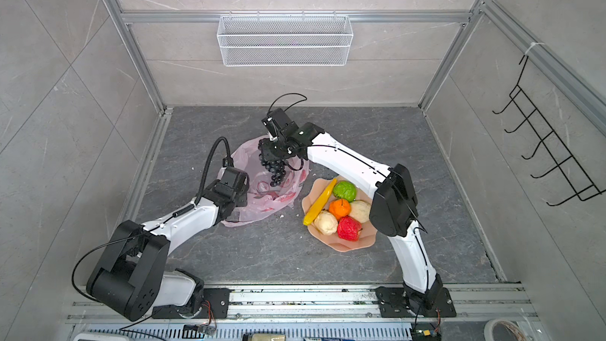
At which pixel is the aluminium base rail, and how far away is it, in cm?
(502, 313), 75.0 cm
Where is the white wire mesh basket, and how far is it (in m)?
(258, 33), 0.938 m
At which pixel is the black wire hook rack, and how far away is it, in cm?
(583, 187), 59.4 cm
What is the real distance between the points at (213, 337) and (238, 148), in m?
0.524
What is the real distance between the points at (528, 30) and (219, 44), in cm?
88.4
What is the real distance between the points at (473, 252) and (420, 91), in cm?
65.9
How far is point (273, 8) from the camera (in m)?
0.925
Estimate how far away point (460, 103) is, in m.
1.043
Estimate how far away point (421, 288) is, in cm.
62.9
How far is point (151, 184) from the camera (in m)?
0.988
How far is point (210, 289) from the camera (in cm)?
76.4
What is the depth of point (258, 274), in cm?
80.0
